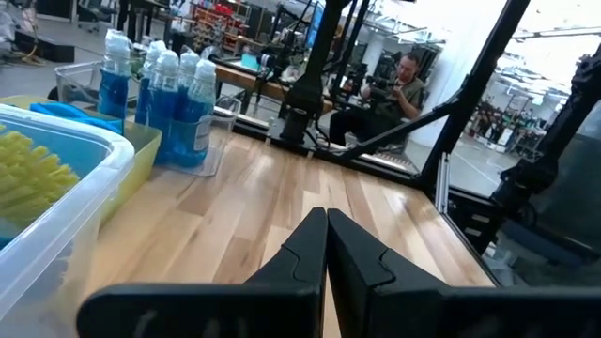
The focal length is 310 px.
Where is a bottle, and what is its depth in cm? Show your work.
Position in the image: (163, 79)
Edges: (148, 106), (174, 107)
Apparent size = sqrt((174 - 148)^2 + (107 - 106)^2) = 26 px
True size: about 3.6 cm
Depth = focal length * true size / apparent size = 310 * 3.6 / 26 = 42.9 cm
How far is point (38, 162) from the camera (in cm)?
17.5
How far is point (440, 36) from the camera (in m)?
3.43
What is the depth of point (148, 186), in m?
0.38
